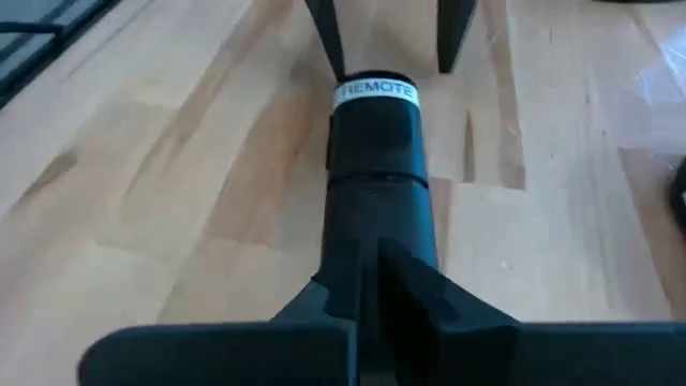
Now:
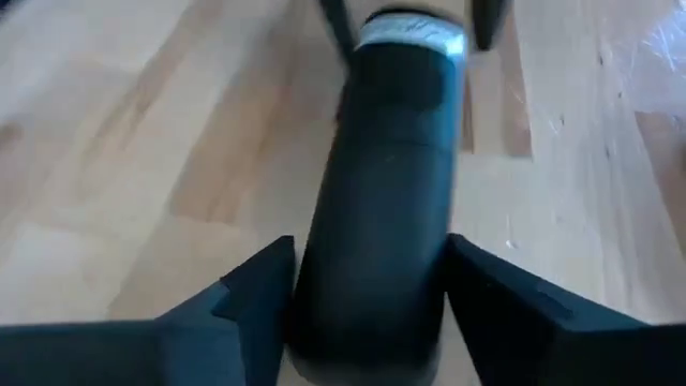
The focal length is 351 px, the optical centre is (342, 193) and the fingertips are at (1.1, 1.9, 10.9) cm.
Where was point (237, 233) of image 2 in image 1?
[266, 253]
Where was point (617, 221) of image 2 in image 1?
[601, 244]
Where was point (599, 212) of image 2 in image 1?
[585, 237]
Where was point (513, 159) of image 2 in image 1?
[509, 190]
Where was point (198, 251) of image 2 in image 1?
[233, 269]
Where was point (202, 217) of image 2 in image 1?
[235, 238]
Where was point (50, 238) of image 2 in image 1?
[106, 254]
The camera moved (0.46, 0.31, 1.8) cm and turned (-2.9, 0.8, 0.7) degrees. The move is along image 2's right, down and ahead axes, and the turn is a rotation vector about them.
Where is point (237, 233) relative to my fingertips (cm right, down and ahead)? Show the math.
Same point in image 1: (266, 253)
Lens distortion: small
With the camera's turn undone = (266, 253) rotated by (2.9, -0.8, -0.7) degrees = (262, 236)
Parallax in x = 262 − 237 = 25 px
Pixels from centre = 262 − 342 = -80 px
Depth = (focal length × move right − pixels from centre × move ahead) / parallax = (351 × 0.46 − (-80) × 1.8) / 25 = (161.46 − (-144)) / 25 = 305.46 / 25 = 12.2 cm
Right of the camera = (x − centre x) × depth / focal length = (237 − 342) × 12.2 / 351 = -3.6 cm
Down from the camera = (y − centre y) × depth / focal length = (233 − 193) × 12.2 / 351 = 1.4 cm
From the fingertips = (right, down, depth) − fingertips = (-3.6, 1.4, 12.2) − (1.1, 1.9, 10.9) = (-4.7, -0.5, 1.3) cm
Would the fingertips close on that exact spot? maybe
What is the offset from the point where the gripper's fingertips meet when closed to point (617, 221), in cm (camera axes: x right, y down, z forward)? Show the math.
Same point in image 1: (601, 244)
Lens distortion: small
With the camera's turn undone = (601, 244) rotated by (2.9, -0.8, -0.7) degrees = (593, 222)
Parallax in x = 593 − 617 = -24 px
Pixels from centre = 593 − 342 = 251 px
Depth = (focal length × move right − pixels from centre × move ahead) / parallax = (351 × 0.46 − 251 × 1.8) / (-24) = (161.46 − 451.8) / (-24) = -290.34 / (-24) = 12.1 cm
Right of the camera = (x − centre x) × depth / focal length = (617 − 342) × 12.1 / 351 = 9.5 cm
Down from the camera = (y − centre y) × depth / focal length = (221 − 193) × 12.1 / 351 = 1.0 cm
From the fingertips = (right, down, depth) − fingertips = (9.5, 1.0, 12.1) − (1.1, 1.9, 10.9) = (8.4, -0.9, 1.2) cm
Would the fingertips close on that exact spot? no
